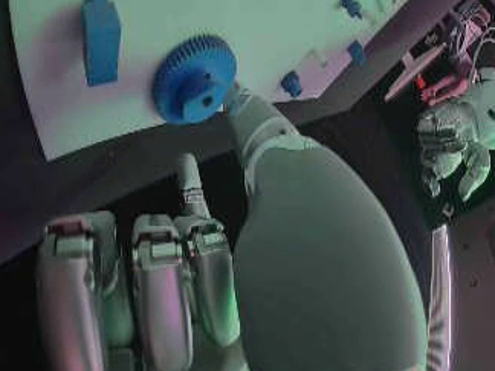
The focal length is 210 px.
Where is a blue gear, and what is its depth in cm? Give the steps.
Pixel: (194, 80)
Opposite edges: (160, 114), (228, 46)
Size in the image = √((228 − 160)² + (114 − 46)²) = 96 px
True size ≈ 5.7 cm
Distance from the camera = focal length × true size / size in the image = 210 × 5.7 / 96 = 12.5 cm
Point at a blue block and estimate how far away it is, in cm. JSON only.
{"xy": [100, 20], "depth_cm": 5.1}
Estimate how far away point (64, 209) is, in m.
0.158
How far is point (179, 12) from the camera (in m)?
0.089
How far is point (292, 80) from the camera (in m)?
0.212
